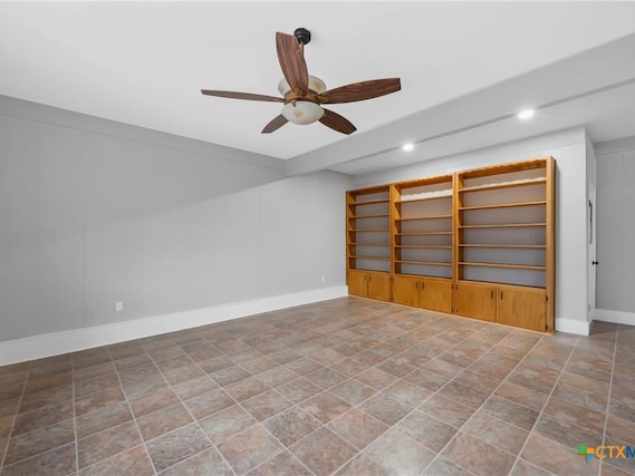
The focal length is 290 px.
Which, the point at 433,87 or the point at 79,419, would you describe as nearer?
the point at 79,419

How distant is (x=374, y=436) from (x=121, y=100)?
159 inches

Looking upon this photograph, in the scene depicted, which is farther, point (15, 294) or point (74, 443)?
point (15, 294)

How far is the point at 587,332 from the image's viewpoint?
3969 mm

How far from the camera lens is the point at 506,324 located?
443 centimetres

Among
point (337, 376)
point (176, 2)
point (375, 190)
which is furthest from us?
point (375, 190)

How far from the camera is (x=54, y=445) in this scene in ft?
6.22

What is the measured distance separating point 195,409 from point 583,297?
484 centimetres

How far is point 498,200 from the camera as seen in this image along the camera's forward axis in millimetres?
4849

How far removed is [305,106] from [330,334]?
2.96 metres

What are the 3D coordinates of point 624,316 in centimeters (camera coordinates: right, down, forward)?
(461, 117, 448)

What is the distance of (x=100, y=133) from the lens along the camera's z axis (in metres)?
3.68

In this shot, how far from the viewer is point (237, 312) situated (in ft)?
16.1

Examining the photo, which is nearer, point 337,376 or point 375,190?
point 337,376

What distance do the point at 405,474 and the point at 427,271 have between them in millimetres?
4376

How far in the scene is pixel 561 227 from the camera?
4152 mm

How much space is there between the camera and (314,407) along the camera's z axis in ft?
7.61

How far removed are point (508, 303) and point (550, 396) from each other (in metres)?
2.14

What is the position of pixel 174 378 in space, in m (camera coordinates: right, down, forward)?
(-1.37, 1.35, 2.81)

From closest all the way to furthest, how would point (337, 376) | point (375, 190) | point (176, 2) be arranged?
point (176, 2)
point (337, 376)
point (375, 190)

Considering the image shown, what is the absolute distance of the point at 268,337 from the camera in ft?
13.0

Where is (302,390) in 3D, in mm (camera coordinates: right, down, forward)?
(-127, 1338, 2573)

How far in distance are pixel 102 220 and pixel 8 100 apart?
1492 millimetres
